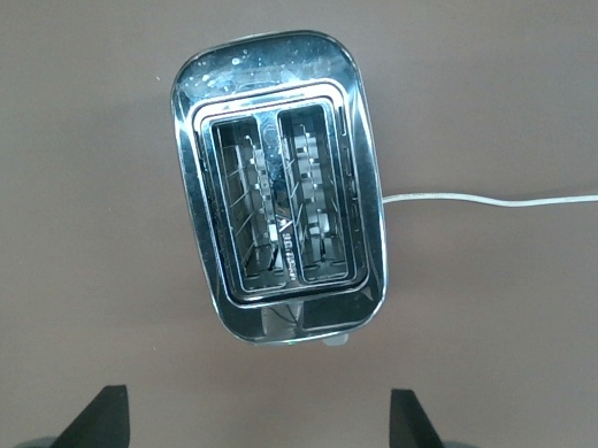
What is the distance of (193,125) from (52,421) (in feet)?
1.671

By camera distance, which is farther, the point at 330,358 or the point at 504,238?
the point at 330,358

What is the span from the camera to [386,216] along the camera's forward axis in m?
0.540

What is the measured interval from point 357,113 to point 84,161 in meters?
0.360

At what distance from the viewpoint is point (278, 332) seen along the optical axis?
1.232ft

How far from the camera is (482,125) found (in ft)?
1.701

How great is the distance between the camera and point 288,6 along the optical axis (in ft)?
1.635

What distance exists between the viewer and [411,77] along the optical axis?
0.510 meters

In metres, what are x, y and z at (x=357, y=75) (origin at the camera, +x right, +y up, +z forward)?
(0.043, 0.112, 0.337)

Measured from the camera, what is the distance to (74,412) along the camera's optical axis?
600 millimetres

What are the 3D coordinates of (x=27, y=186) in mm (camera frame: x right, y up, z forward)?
(-335, 46, 541)

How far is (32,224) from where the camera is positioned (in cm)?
55.0

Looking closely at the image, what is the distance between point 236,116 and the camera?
0.342 m

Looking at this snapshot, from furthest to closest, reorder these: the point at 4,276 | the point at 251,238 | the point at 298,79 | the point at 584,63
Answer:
the point at 4,276 > the point at 584,63 > the point at 251,238 > the point at 298,79

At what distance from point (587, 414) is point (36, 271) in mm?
748

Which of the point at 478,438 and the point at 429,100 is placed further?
the point at 478,438

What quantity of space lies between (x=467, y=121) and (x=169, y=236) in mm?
381

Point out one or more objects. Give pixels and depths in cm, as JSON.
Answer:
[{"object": "toaster", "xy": [281, 218], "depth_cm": 35.7}]
